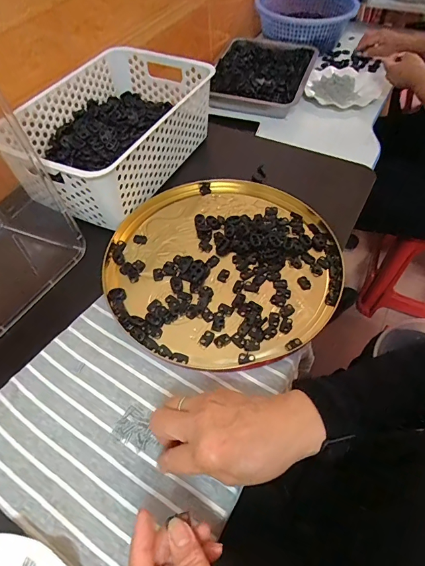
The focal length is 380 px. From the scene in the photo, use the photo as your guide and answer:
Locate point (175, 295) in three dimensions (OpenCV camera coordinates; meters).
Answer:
(-0.045, 0.016, 0.460)

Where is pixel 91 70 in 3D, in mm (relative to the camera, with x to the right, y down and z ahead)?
(-200, -350, 620)

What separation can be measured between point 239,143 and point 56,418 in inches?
21.68

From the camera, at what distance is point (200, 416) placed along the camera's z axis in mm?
307

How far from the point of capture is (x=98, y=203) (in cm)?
49.0

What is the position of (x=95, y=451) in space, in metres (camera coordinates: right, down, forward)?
(-0.111, 0.161, 0.358)

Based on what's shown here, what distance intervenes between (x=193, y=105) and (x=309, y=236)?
26.7cm

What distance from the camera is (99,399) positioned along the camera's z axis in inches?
15.36

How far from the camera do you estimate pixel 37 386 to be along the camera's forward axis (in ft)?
1.310

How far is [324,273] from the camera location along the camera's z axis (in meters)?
0.472

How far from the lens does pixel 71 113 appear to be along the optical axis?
0.609 m

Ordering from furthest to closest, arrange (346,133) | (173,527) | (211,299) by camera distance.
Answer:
1. (346,133)
2. (211,299)
3. (173,527)

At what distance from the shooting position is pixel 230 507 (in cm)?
33.2

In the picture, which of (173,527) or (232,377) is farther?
(232,377)

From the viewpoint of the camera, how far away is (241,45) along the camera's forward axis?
39.94 inches

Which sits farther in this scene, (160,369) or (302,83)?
(302,83)

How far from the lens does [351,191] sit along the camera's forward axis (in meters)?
0.683

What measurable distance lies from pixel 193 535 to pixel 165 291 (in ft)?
0.857

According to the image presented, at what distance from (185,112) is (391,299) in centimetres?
94.5

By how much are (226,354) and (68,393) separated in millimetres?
171

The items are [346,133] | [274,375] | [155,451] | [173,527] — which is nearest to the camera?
[173,527]
